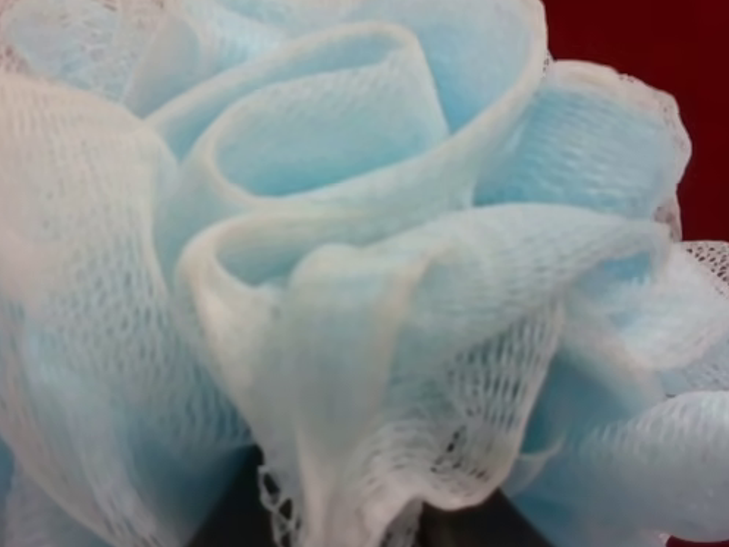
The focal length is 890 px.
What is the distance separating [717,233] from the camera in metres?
0.52

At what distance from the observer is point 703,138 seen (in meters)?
0.57

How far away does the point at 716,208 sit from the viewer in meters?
0.53

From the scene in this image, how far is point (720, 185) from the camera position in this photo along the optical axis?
0.54 meters

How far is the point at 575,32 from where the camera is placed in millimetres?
644

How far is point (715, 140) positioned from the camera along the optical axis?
1.853 ft

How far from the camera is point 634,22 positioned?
647mm

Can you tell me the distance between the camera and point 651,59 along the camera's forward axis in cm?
61.9

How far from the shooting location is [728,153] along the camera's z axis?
557 mm
